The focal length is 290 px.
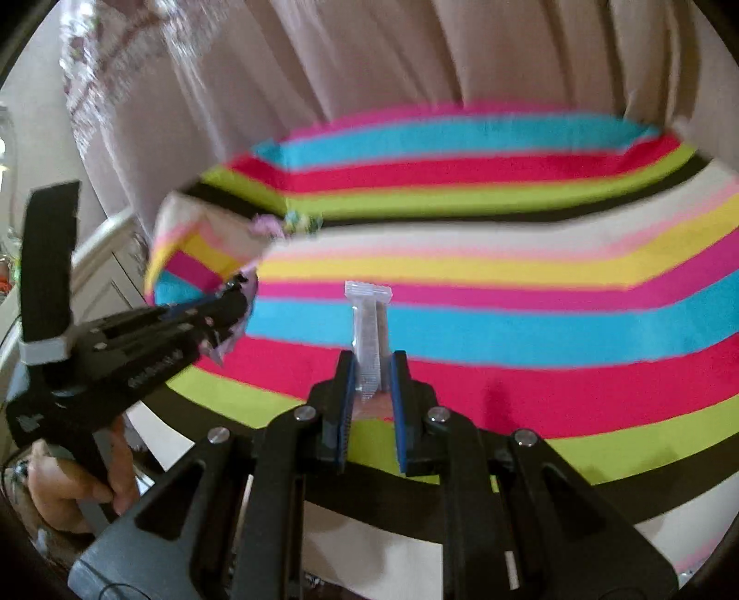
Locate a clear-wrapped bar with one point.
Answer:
[368, 333]

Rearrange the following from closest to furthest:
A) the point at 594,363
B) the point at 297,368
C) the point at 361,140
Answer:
the point at 594,363
the point at 297,368
the point at 361,140

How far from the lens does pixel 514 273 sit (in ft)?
0.920

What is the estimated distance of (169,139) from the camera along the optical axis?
1.520 feet

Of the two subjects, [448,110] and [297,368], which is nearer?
[297,368]

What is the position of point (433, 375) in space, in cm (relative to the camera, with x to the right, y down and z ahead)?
(4.8, 7.1, 21.8)

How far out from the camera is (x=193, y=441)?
0.211 meters

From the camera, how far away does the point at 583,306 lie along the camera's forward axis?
0.222 m

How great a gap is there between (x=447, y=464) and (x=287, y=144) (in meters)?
0.620

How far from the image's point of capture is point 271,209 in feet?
1.675

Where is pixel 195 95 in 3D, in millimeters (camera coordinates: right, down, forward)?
(-384, -415, 413)

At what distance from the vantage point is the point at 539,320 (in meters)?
0.228

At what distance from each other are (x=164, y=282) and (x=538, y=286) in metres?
0.501

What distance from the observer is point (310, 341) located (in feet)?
0.922

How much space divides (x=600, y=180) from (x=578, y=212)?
0.273ft

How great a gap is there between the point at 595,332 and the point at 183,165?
2.631ft

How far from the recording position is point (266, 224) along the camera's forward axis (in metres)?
0.489

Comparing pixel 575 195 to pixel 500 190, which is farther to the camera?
pixel 500 190
